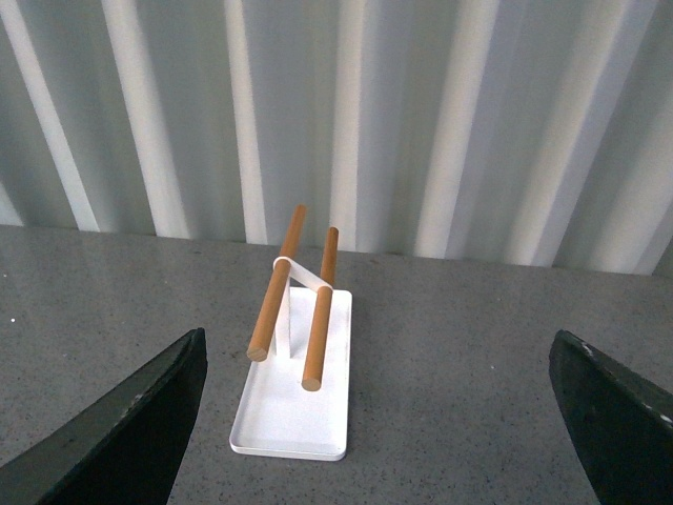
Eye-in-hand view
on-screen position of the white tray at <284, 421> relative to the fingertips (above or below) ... below
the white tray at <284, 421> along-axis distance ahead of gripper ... 19.1 centimetres
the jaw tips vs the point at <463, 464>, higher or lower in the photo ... higher
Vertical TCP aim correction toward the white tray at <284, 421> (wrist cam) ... down
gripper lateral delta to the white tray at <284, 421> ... left: 5.8 centimetres
